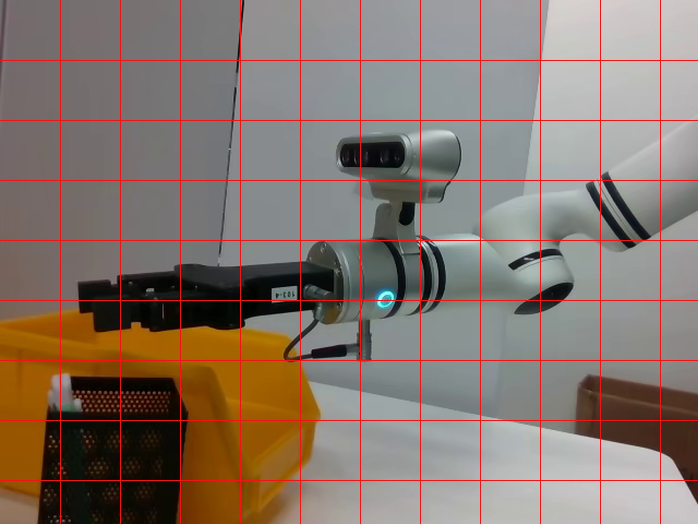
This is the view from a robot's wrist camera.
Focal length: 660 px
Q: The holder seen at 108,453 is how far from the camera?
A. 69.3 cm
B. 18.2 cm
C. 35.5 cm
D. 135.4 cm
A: C
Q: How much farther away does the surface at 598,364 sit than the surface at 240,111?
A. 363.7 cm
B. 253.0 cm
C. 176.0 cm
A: C
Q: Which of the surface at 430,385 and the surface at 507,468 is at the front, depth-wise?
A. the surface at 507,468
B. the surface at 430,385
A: A
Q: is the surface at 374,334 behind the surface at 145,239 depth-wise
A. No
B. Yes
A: B
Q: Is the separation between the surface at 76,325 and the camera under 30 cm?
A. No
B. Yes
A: A
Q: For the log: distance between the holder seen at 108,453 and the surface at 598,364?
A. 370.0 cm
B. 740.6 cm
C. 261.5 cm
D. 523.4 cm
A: C
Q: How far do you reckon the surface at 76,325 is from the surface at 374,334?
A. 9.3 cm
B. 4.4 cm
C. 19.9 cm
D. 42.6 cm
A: D
